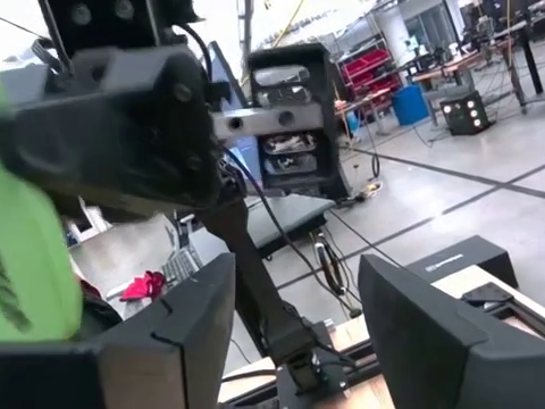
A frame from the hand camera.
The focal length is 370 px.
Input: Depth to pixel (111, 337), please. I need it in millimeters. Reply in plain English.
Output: Seen from the camera, pixel (111, 337) lies at a depth of 61 millimeters.
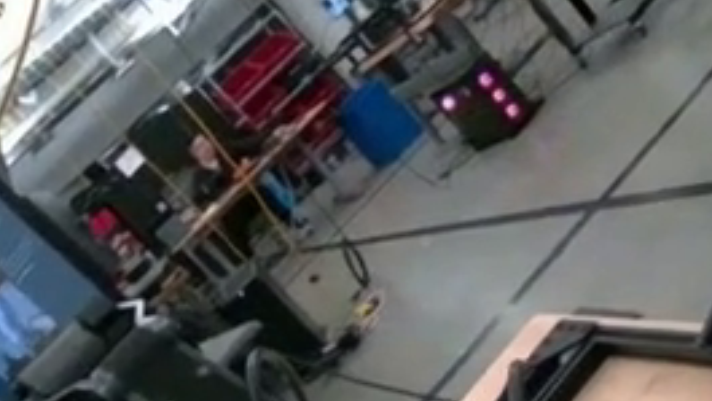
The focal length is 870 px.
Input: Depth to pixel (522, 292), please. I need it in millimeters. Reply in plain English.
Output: Seen from the camera, pixel (522, 292) lies at a depth of 3385 millimeters.
